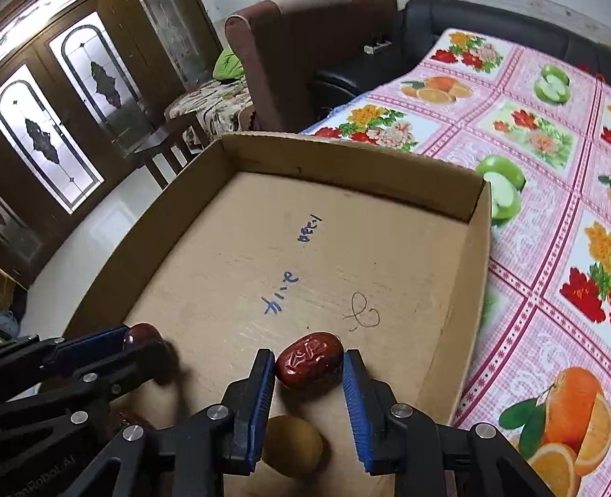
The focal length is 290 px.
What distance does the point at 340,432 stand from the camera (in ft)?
0.351

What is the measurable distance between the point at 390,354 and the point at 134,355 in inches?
4.89

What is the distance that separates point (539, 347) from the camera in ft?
0.348

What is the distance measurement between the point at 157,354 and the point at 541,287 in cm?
21.8

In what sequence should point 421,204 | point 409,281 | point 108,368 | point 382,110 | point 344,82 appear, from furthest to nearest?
point 344,82
point 382,110
point 421,204
point 409,281
point 108,368

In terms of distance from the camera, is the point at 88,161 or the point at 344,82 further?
the point at 88,161

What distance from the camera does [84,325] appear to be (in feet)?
0.486

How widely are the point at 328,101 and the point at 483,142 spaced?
1106 mm

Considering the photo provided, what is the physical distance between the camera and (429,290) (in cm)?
14.1

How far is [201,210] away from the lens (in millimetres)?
223

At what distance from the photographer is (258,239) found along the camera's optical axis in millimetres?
187

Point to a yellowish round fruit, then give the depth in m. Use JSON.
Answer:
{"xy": [294, 445], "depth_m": 0.090}

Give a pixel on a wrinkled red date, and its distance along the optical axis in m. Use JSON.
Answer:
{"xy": [310, 359], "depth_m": 0.112}

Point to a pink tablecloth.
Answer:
[577, 252]

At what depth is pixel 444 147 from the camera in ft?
0.695

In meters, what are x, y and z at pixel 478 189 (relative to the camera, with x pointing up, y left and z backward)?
(0.037, -0.099, -0.142)

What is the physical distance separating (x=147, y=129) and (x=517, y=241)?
3.135 m

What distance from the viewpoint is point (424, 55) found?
103.7cm

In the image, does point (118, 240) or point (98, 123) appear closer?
point (118, 240)

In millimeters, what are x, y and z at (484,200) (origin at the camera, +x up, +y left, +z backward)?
(29, -97, -133)
